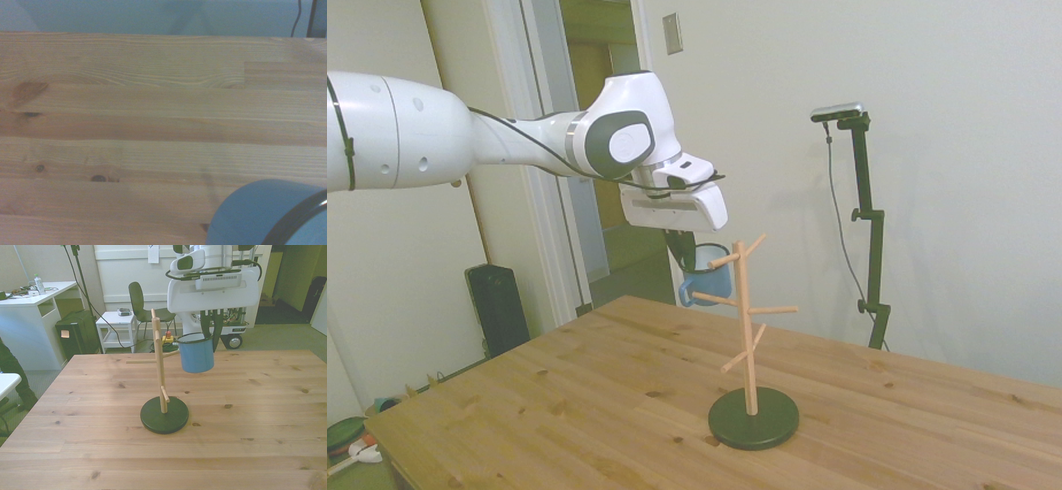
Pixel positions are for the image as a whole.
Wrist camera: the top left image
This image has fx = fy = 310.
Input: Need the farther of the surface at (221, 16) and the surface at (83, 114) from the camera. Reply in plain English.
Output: The surface at (221, 16), I'd say.
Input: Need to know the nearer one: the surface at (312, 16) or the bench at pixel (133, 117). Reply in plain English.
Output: It looks like the bench at pixel (133, 117) is nearer.
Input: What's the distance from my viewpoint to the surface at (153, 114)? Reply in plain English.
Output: I'd estimate 42.7 cm.
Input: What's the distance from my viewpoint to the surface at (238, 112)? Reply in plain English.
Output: Roughly 42.6 cm.
